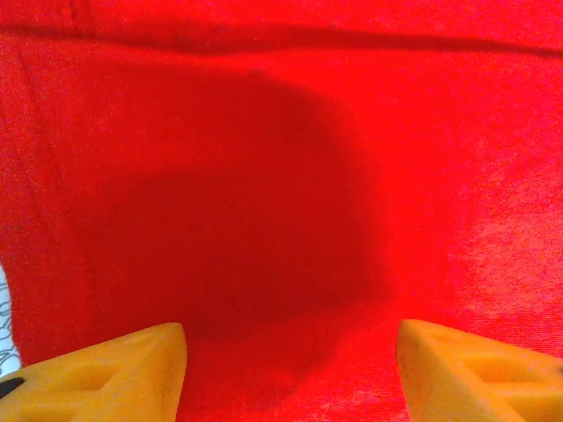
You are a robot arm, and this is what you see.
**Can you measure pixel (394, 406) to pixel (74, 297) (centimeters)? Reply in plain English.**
I'd say 10.6 centimetres.

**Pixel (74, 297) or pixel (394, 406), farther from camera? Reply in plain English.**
Pixel (394, 406) is further away.

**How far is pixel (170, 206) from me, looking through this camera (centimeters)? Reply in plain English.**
9.3 centimetres.

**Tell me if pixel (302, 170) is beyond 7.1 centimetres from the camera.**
Yes

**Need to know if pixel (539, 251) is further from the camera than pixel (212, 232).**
Yes

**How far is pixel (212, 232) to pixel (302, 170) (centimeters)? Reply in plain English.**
Roughly 3.1 centimetres.

